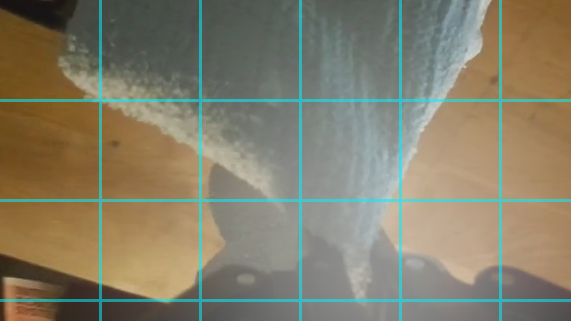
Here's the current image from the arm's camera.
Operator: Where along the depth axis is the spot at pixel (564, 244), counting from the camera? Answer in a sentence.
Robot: Looking through the camera, the spot at pixel (564, 244) is about 45.2 centimeters away.
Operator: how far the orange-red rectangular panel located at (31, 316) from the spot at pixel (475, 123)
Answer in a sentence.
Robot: Measured in 3D, the distance from the orange-red rectangular panel located at (31, 316) to the spot at pixel (475, 123) is 89.2 centimeters.
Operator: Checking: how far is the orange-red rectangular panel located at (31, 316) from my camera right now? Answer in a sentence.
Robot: The orange-red rectangular panel located at (31, 316) has a depth from the camera of 95.9 centimeters.
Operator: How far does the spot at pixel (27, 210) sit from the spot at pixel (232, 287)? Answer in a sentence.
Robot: From the spot at pixel (232, 287) to the spot at pixel (27, 210) it is 36.4 centimeters.
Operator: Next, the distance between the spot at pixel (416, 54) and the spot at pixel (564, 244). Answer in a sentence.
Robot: The distance separating the spot at pixel (416, 54) and the spot at pixel (564, 244) is roughly 37.3 centimeters.
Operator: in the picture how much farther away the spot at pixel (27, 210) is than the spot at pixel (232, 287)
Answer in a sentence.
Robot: The depth gap between the spot at pixel (232, 287) and the farther spot at pixel (27, 210) is 30.4 centimeters.
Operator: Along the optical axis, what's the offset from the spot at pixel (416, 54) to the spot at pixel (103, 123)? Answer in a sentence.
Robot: The depth of the spot at pixel (103, 123) exceeds that of the spot at pixel (416, 54) by 23.3 centimeters.
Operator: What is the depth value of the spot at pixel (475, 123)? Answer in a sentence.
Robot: From the viewpoint of this photo, the spot at pixel (475, 123) is 38.9 centimeters away.
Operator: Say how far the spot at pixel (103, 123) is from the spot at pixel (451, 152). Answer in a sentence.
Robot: Taking depth into account, the spot at pixel (103, 123) and the spot at pixel (451, 152) are 25.5 centimeters apart.
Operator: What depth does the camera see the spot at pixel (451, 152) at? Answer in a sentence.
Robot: The camera is separated from the spot at pixel (451, 152) by 40.1 centimeters.
